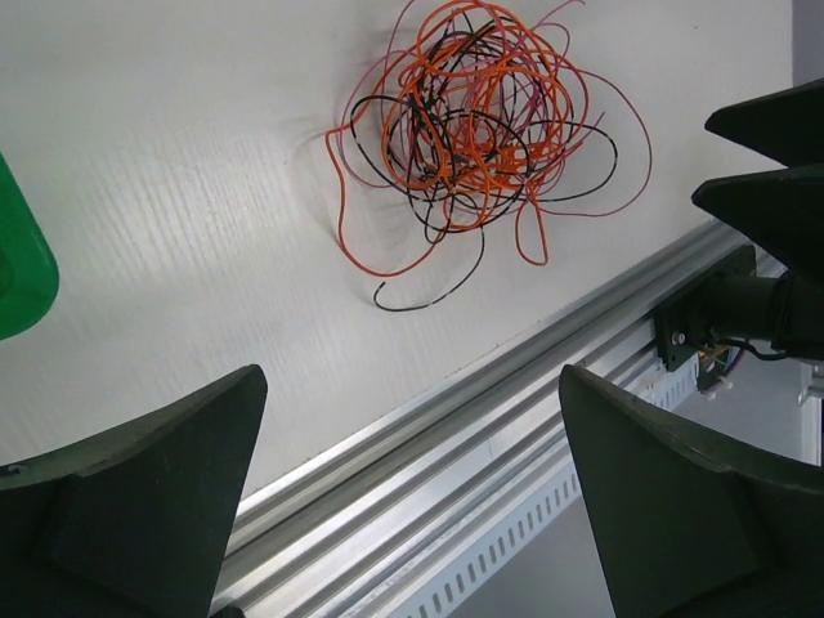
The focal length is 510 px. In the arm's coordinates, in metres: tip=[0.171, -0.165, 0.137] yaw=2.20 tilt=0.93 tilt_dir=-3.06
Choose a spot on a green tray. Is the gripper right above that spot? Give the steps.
Green tray: pixel (30, 280)
Where the gripper would land: (264, 323)
Gap right in the image ~ -0.091 m
Gap up in the image ~ 0.028 m
Image right, in the arm's axes = (cos(yaw), sin(yaw)) = (cos(2.20), sin(2.20)) = (-0.589, 0.808)
Image up, in the arm's axes = (-sin(yaw), cos(yaw)) = (-0.808, -0.589)
Move = gap right * image right + gap up * image up = -0.091 * (-0.589, 0.808) + 0.028 * (-0.808, -0.589) = (0.031, -0.090) m
Goal = tip + move = (0.171, -0.165) + (0.031, -0.090) = (0.202, -0.255) m
Distance to move = sqrt(0.031**2 + (-0.090)**2) = 0.095 m
Lined up (within 0.02 m)? 0.095 >= 0.02, so no
